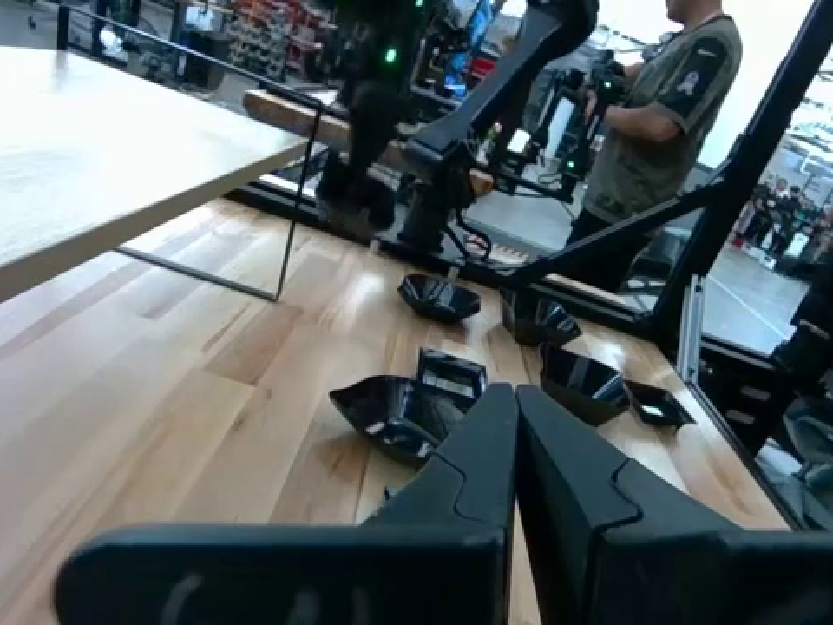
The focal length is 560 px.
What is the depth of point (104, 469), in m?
0.294
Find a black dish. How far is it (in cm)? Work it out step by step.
Location: (583, 384)
Endpoints: (541, 366), (627, 409)
Span in pixels = sqrt((627 - 541)^2 + (409 - 366)^2) = 96 px
Physical span: about 9.1 cm
Distance from the camera = focal length * physical span / span in pixels = 560 * 9.1 / 96 = 53.1 cm
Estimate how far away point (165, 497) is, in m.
0.292
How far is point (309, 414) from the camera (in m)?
0.396
